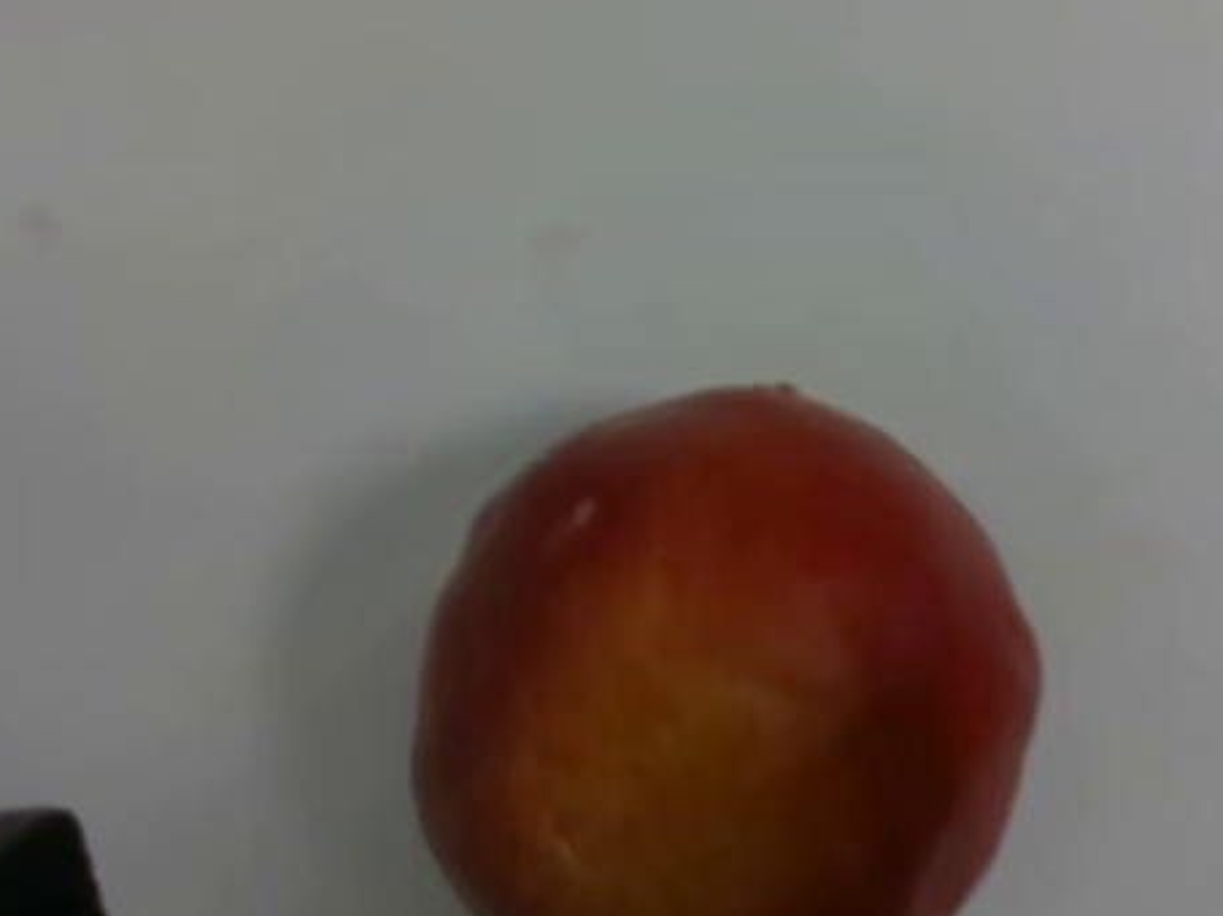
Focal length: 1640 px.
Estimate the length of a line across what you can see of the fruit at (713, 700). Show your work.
Actual size ≈ 7.3 cm
Edge pixels: (472, 530), (975, 885)
Size in pixels = √((975 − 472)² + (885 − 530)²) = 616 px
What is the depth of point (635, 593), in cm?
17.6
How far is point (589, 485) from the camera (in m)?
0.185
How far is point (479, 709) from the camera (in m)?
0.178
